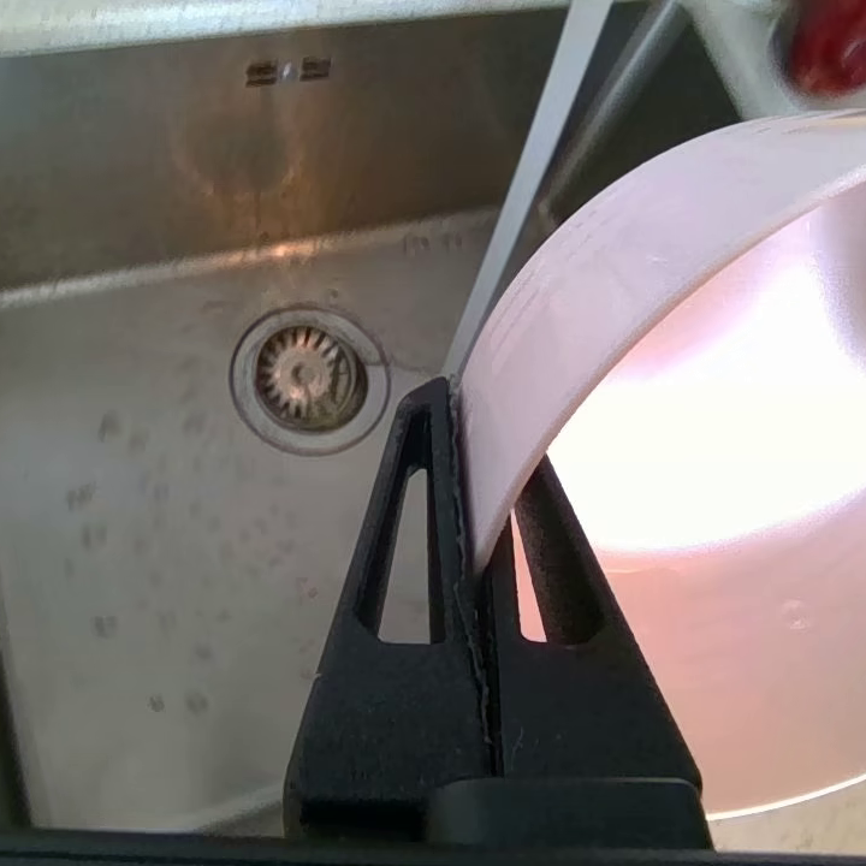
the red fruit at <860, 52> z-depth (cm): 44.3
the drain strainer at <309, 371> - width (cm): 11.5
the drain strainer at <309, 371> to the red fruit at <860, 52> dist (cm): 39.4
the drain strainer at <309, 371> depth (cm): 58.3
